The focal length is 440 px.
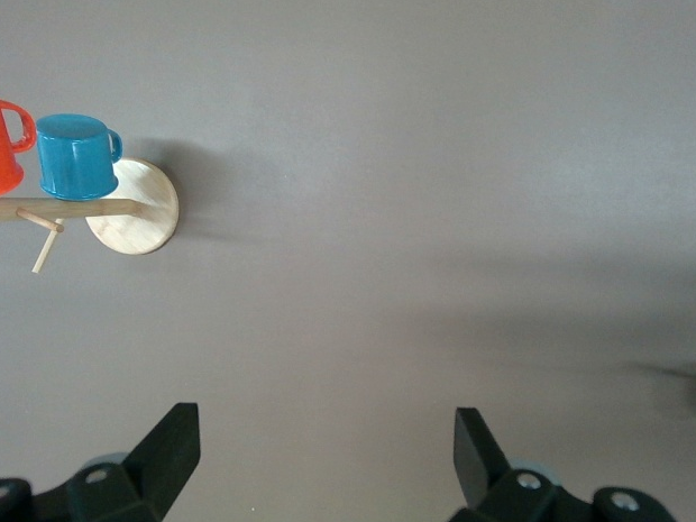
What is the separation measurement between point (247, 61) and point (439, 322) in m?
0.430

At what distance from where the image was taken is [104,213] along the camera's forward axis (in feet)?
1.761

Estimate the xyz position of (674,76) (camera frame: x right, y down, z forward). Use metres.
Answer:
(0.407, -0.230, 0.536)

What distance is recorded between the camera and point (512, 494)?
0.331 ft

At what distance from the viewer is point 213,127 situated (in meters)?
0.580

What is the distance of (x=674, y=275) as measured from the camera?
1.872 feet

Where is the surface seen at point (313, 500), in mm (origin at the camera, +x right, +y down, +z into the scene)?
(-52, 362, 650)

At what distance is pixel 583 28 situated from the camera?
535 mm

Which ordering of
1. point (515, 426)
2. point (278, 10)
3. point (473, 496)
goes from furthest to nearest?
point (515, 426)
point (278, 10)
point (473, 496)

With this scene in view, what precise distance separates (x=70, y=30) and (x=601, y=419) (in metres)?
0.894

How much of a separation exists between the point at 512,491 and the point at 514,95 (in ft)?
1.800

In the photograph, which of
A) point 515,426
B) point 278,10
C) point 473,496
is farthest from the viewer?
point 515,426

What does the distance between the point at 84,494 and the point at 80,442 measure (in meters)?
0.695

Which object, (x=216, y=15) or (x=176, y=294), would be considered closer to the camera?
(x=216, y=15)

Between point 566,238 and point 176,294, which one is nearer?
point 566,238

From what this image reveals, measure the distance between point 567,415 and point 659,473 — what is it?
0.161m

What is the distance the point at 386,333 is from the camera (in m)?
0.606

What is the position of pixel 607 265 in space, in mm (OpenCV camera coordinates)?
(348, 6, 574)

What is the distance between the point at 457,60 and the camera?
54.9 centimetres

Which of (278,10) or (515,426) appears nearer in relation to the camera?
(278,10)

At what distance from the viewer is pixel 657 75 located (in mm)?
537

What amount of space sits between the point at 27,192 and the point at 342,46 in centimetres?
47.6

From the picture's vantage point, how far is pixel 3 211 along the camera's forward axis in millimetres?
383
